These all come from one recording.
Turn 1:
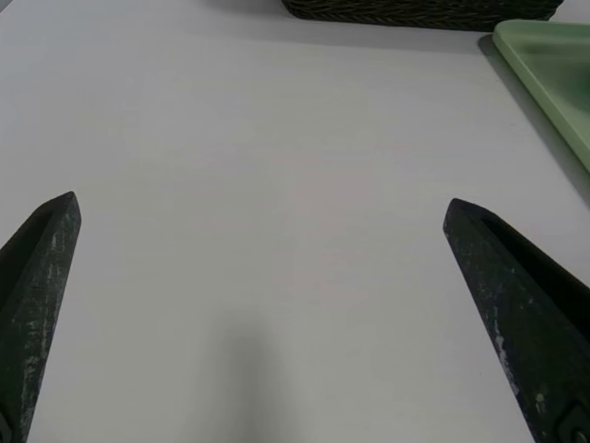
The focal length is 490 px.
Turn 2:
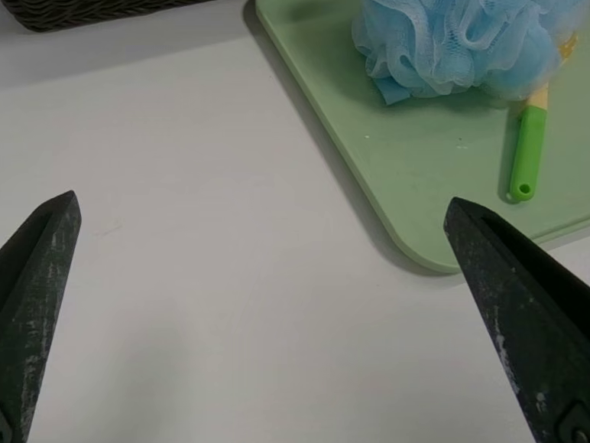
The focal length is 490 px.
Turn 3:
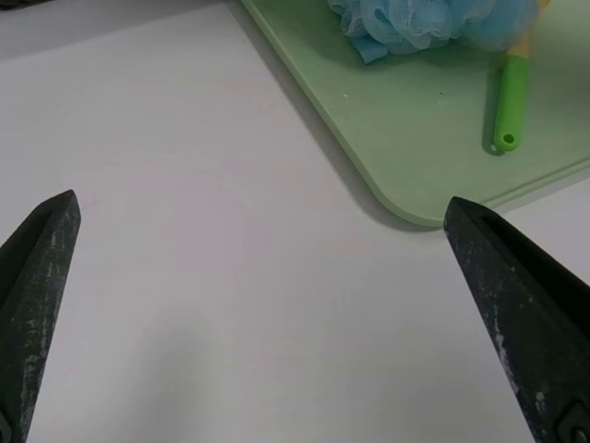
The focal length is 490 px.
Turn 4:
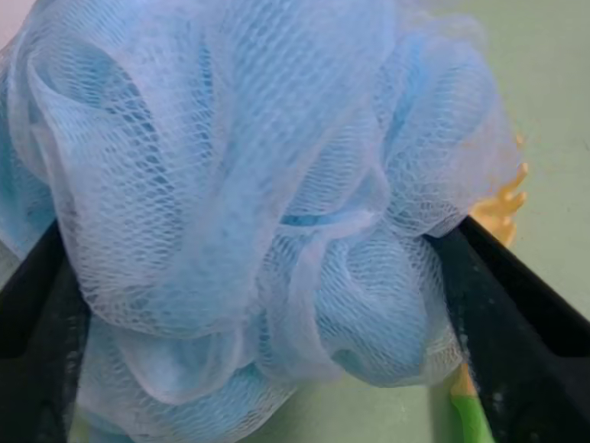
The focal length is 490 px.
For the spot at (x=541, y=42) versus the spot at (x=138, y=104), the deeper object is the spot at (x=541, y=42).
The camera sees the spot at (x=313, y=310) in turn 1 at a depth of twenty-two centimetres.
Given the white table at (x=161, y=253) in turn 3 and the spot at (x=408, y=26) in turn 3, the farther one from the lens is the spot at (x=408, y=26) in turn 3.
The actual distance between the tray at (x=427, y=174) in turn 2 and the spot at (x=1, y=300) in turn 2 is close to twenty-eight centimetres.
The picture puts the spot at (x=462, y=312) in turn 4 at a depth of ten centimetres.
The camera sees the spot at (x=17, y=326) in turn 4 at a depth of eight centimetres.
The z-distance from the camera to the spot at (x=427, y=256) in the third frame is twenty-seven centimetres.
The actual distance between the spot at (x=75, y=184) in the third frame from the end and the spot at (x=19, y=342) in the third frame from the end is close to twenty-two centimetres.
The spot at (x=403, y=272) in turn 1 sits twenty-four centimetres from the camera.
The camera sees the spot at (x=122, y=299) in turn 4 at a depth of eight centimetres.
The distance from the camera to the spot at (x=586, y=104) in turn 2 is thirty-eight centimetres.
